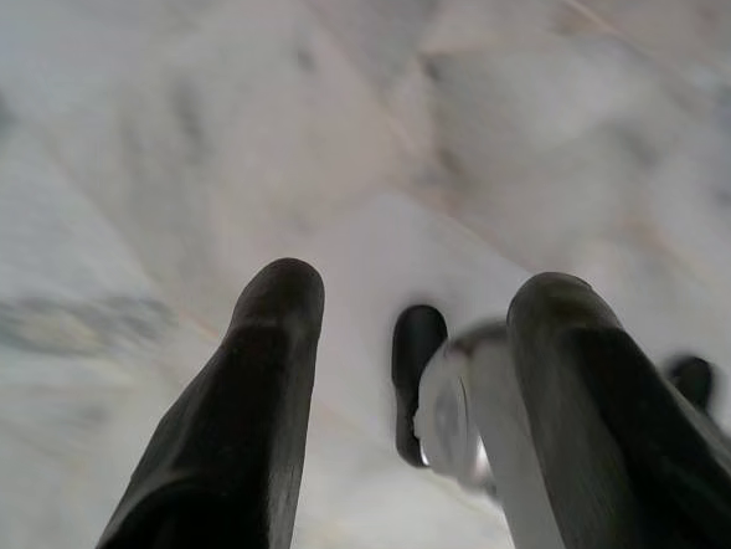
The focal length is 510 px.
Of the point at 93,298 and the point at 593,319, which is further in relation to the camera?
the point at 93,298

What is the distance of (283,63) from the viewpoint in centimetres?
64.8

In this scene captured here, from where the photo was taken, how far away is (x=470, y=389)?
256 mm

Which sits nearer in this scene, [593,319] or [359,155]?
[593,319]

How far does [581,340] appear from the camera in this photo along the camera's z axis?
7.3 cm

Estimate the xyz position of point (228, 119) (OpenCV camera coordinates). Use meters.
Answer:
(-0.175, -0.199, 0.654)

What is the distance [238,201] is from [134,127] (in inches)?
6.80

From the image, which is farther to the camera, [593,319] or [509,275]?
[509,275]

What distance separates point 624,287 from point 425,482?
35.6 cm

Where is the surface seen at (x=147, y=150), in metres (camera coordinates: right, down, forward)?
(-0.284, -0.161, 0.664)

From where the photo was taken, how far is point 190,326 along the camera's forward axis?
0.658 meters

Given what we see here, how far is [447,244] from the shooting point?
0.638 metres

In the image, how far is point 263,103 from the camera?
65.0cm

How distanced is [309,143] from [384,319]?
0.244m

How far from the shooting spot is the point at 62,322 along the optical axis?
67.1 centimetres

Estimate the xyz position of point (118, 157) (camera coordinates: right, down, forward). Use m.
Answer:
(-0.323, -0.154, 0.668)

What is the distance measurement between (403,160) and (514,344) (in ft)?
1.836

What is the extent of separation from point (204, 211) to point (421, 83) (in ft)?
1.057

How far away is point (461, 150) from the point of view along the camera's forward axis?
63.6cm

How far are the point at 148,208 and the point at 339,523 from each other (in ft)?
1.567

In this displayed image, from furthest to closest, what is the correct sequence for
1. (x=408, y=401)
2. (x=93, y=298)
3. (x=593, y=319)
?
(x=93, y=298) > (x=408, y=401) > (x=593, y=319)

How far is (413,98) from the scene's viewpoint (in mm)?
638

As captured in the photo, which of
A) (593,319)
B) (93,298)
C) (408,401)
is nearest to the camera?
(593,319)
